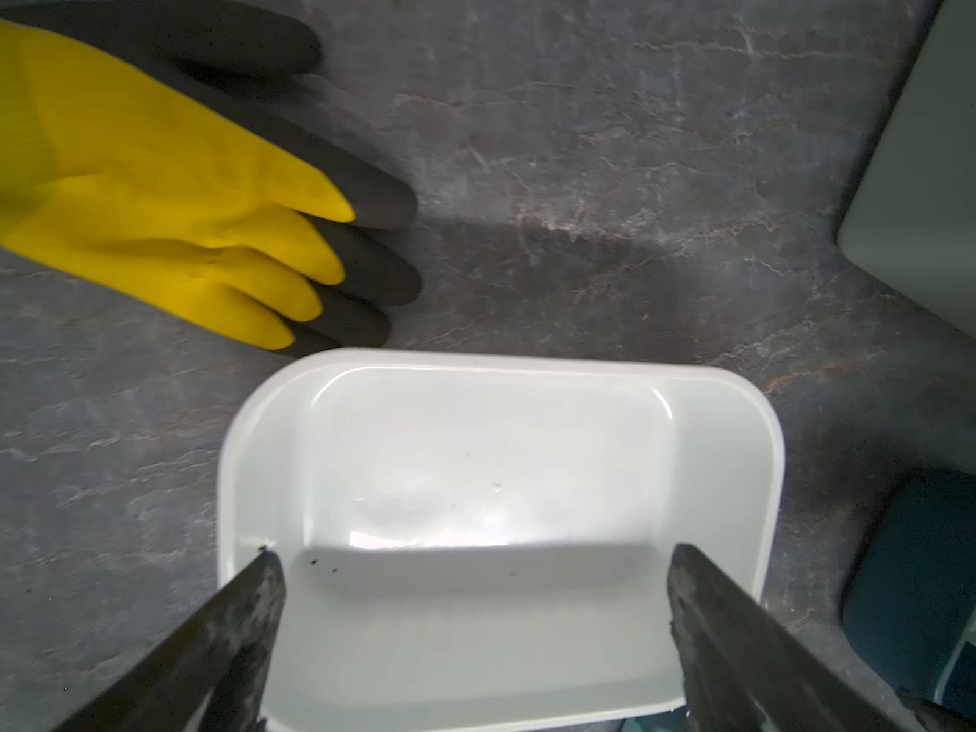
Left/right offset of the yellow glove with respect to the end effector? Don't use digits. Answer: Left sixteen centimetres
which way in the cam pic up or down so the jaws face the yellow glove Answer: Up
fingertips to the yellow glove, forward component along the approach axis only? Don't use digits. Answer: Eleven centimetres
